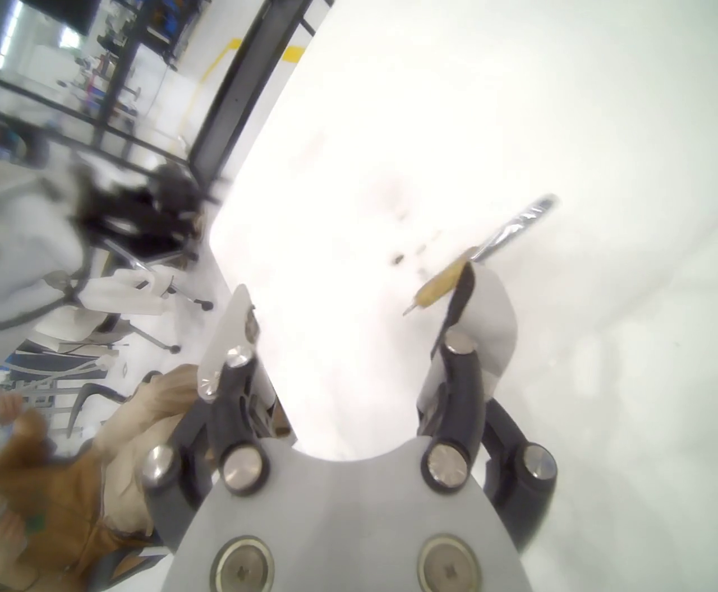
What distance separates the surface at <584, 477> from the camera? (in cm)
12.3
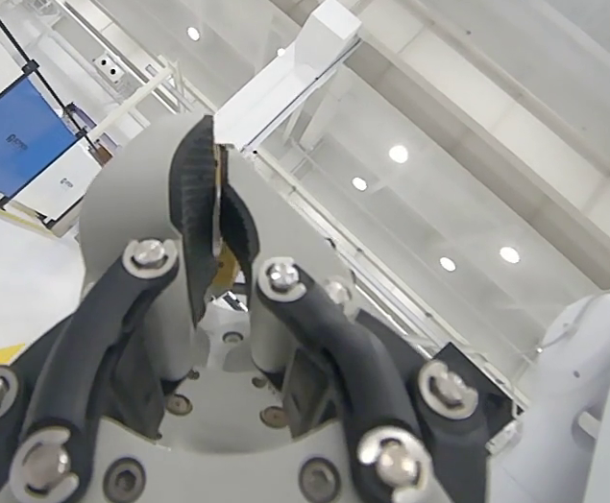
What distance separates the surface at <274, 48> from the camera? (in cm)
590.4
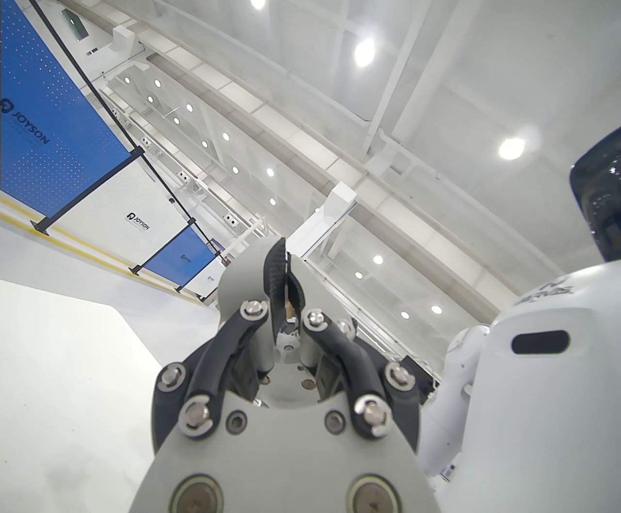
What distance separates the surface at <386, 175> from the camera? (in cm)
478.3
